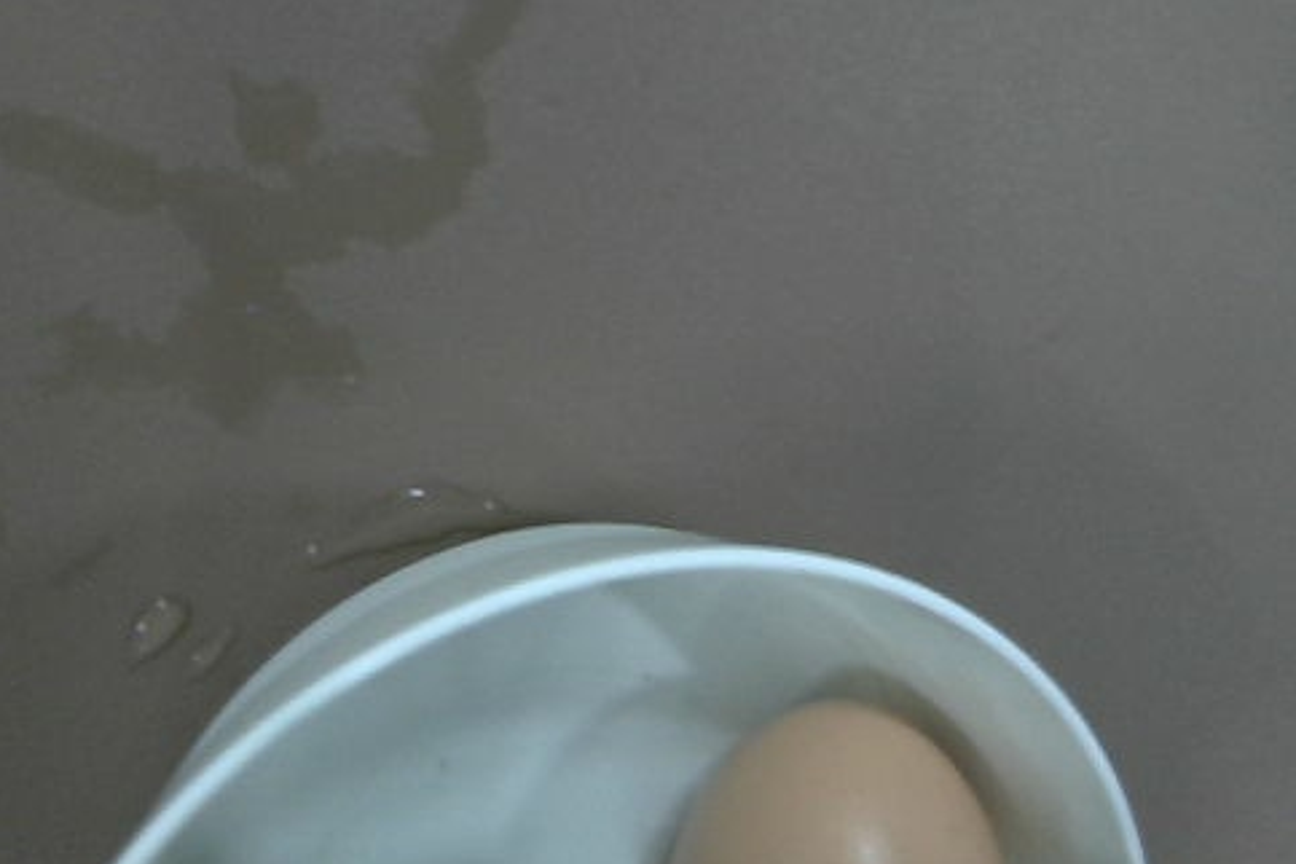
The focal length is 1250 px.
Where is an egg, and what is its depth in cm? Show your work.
Position in the image: (835, 830)
Endpoints: (688, 819), (988, 819)
Size in pixels = 988 - 688 = 300 px
True size ≈ 3.7 cm
Distance = focal length · true size / size in pixels = 1250 · 3.7 / 300 = 15.4 cm
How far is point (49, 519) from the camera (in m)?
0.14
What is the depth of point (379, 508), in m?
0.15
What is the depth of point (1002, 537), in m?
0.19
